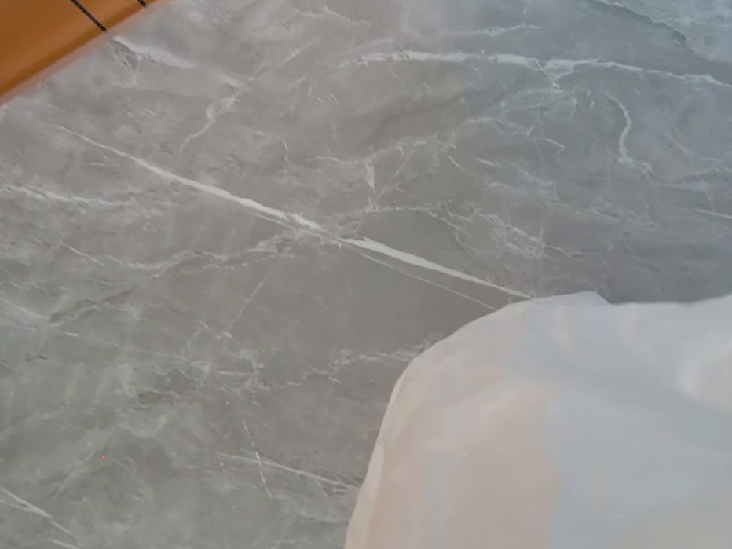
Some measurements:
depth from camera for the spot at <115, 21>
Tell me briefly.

The spot at <115, 21> sits 44.8 cm from the camera.

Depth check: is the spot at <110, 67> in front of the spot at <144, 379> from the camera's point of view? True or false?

False

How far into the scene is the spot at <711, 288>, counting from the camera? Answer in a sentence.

Seen from the camera, the spot at <711, 288> lies at a depth of 23.8 cm.

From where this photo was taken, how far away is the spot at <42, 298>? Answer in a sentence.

In camera coordinates, the spot at <42, 298> has a depth of 36.8 cm.

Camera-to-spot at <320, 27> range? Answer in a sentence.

The camera sees the spot at <320, 27> at a depth of 35.9 cm.

